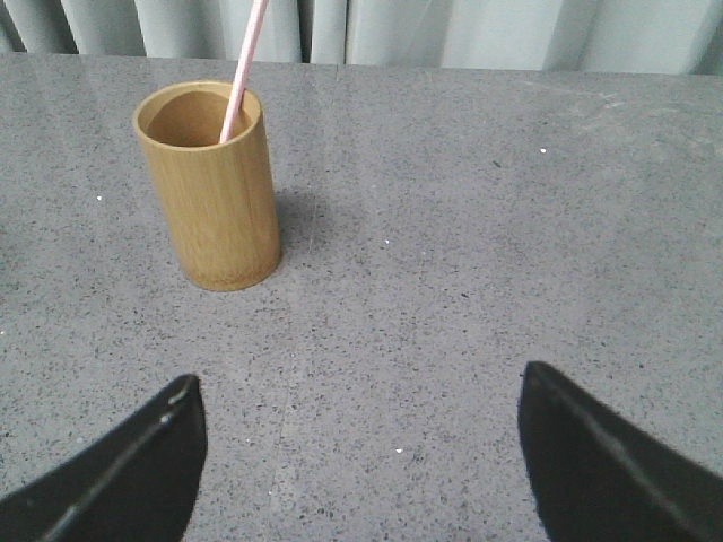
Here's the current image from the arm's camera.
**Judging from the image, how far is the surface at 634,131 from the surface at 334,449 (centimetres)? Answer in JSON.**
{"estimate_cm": 45.4}

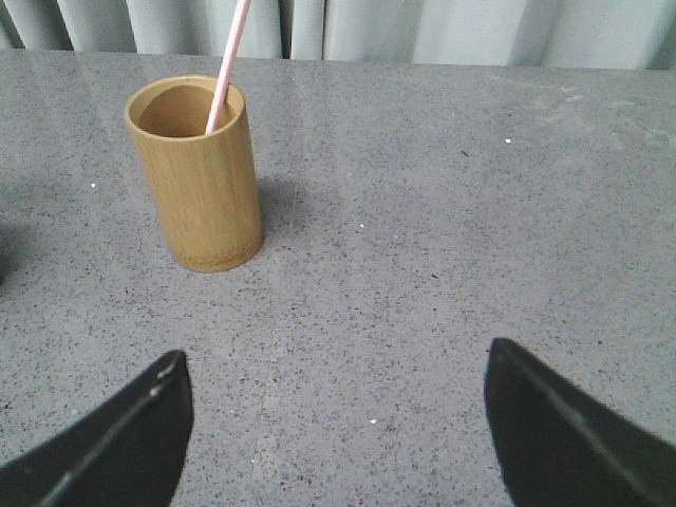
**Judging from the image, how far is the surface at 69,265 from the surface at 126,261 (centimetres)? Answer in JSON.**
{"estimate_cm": 4.4}

